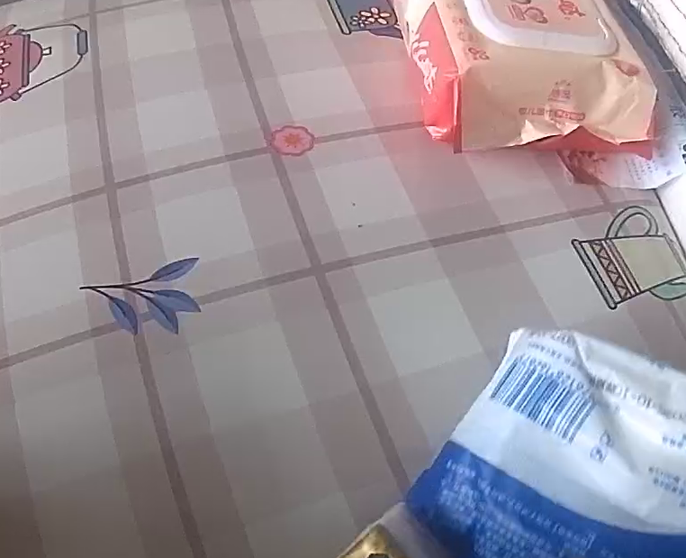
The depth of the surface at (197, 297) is 268 mm.
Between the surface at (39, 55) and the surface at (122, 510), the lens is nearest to the surface at (122, 510).
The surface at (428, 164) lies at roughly 318 mm from the camera.
